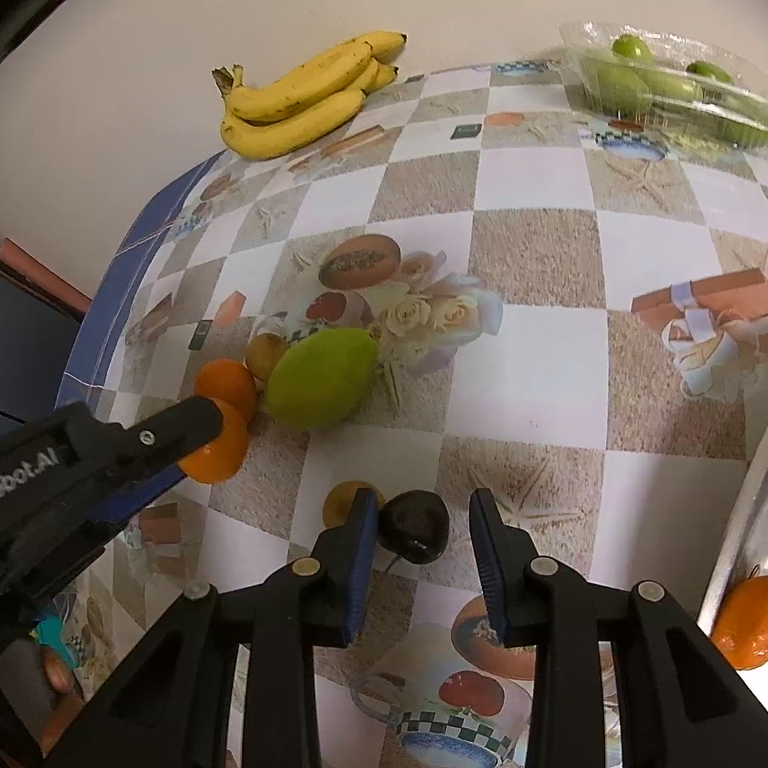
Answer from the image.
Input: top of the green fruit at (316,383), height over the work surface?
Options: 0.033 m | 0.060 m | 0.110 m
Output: 0.033 m
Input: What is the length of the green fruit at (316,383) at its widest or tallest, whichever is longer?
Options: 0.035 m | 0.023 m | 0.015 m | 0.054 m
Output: 0.054 m
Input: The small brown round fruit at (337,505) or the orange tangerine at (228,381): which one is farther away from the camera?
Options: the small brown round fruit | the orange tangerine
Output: the orange tangerine
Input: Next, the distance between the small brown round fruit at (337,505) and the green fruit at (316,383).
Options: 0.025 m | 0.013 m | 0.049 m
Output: 0.049 m
